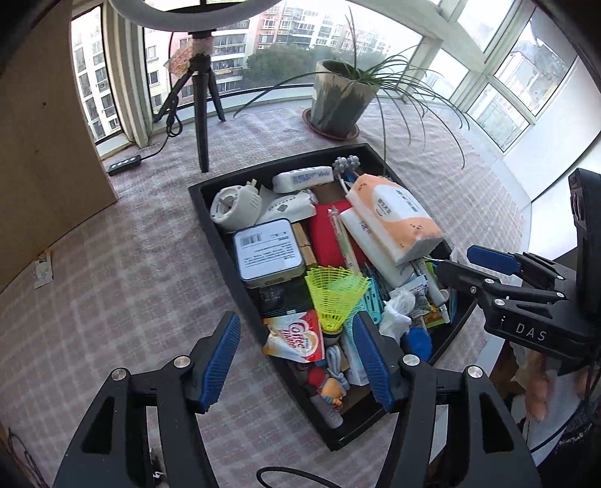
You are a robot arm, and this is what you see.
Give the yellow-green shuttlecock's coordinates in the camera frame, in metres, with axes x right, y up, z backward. (0.037, -0.044, -0.225)
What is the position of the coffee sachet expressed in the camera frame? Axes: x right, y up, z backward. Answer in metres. (0.000, -0.081, -0.214)
